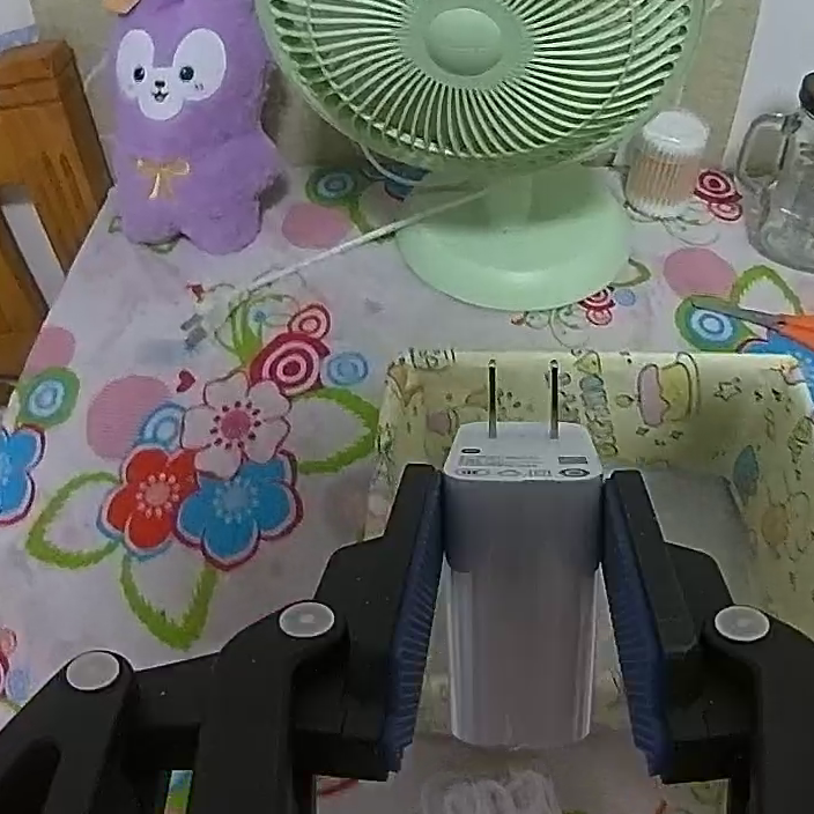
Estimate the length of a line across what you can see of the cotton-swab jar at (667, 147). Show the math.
True size ≈ 9.1 cm
Edge pixels: (643, 215), (682, 109)
Size in pixels = √((682 − 643)² + (215 − 109)²) = 113 px
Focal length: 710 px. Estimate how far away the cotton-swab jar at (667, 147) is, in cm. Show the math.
Depth = focal length × true size / size in pixels = 710 × 9.1 / 113 = 57.2 cm
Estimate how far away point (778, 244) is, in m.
0.52
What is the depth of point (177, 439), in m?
0.39
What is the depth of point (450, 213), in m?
0.51
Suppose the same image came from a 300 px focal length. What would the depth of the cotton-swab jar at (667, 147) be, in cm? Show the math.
Depth = focal length × true size / size in pixels = 300 × 9.1 / 113 = 24.2 cm
